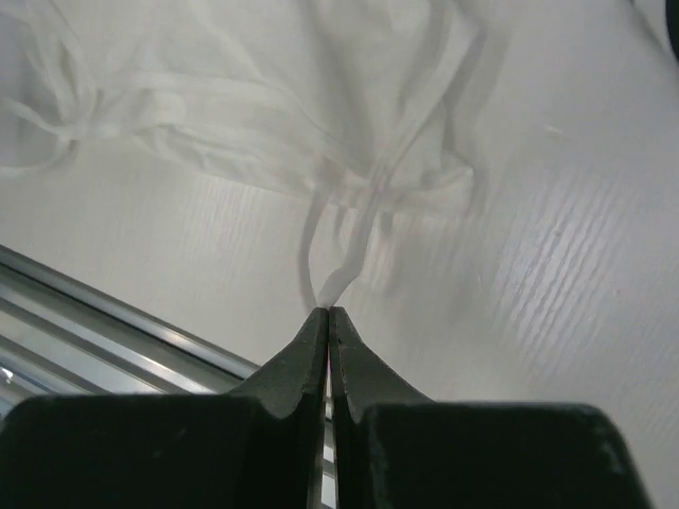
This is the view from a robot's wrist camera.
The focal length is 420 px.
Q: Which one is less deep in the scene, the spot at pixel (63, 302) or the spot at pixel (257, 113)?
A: The spot at pixel (257, 113)
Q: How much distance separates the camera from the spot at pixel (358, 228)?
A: 8.7 inches
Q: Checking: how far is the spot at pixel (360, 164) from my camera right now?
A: 7.9 inches
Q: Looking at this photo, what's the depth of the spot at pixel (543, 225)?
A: 7.7 inches
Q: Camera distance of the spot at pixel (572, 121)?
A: 7.3 inches
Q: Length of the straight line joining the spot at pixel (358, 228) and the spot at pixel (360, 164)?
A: 1.4 inches
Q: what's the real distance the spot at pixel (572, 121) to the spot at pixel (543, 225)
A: 1.9 inches
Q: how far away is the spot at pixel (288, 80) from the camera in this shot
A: 7.6 inches
